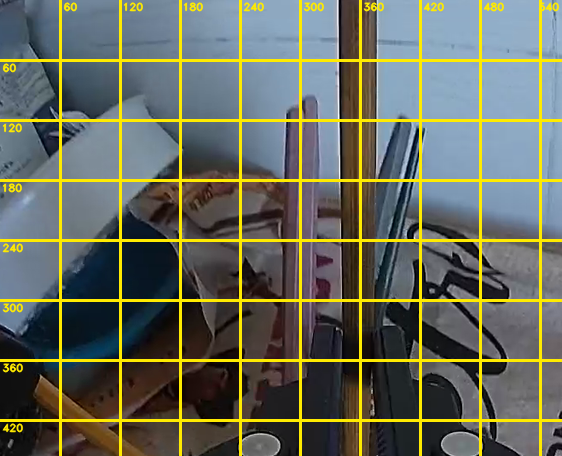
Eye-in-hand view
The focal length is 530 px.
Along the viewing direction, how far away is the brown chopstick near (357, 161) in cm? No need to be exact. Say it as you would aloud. ten centimetres
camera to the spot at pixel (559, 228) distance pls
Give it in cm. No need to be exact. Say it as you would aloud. twenty-eight centimetres
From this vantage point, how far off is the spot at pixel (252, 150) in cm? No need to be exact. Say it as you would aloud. thirty-eight centimetres
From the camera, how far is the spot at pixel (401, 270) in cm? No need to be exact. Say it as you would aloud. thirty-five centimetres
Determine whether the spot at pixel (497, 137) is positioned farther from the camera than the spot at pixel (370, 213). yes
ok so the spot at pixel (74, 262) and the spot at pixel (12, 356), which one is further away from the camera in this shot the spot at pixel (74, 262)
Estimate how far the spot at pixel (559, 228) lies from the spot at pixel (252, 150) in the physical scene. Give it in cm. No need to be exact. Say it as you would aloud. twenty-one centimetres
